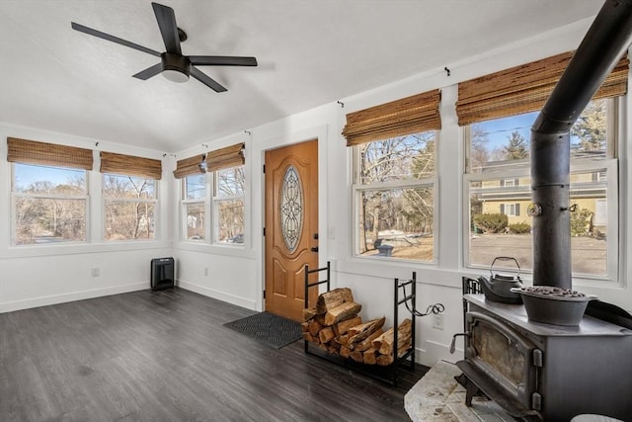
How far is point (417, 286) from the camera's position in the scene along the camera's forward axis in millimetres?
2576

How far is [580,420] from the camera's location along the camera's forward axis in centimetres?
113

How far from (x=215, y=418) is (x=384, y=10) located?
2962 millimetres

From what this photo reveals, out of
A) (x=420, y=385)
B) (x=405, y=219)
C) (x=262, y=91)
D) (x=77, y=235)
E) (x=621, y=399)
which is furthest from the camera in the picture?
(x=77, y=235)

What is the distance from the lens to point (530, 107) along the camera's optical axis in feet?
6.76

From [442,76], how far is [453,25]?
1.43ft

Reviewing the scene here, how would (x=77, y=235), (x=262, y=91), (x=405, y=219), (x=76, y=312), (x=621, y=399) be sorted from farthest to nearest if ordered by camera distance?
(x=77, y=235), (x=76, y=312), (x=262, y=91), (x=405, y=219), (x=621, y=399)

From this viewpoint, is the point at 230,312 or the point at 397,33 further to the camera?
the point at 230,312

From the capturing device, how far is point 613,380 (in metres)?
1.35

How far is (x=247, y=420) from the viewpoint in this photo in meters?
1.86

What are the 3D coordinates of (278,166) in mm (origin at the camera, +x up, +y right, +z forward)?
(572, -477, 3826)

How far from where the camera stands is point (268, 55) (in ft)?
9.02

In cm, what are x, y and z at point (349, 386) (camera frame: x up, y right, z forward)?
(-131, 25, 221)

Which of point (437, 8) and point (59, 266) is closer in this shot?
point (437, 8)

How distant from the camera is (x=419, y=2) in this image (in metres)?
2.01

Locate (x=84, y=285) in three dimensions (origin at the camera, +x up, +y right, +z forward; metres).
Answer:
(-1.14, -3.57, 4.58)

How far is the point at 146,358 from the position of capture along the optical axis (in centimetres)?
266

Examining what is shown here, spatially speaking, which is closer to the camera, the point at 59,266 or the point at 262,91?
the point at 262,91

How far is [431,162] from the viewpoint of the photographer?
2.61 m

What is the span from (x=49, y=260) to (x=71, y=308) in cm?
82

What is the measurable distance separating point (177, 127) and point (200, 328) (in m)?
2.97

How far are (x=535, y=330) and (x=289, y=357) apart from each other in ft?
6.51

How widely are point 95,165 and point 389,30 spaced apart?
482 centimetres
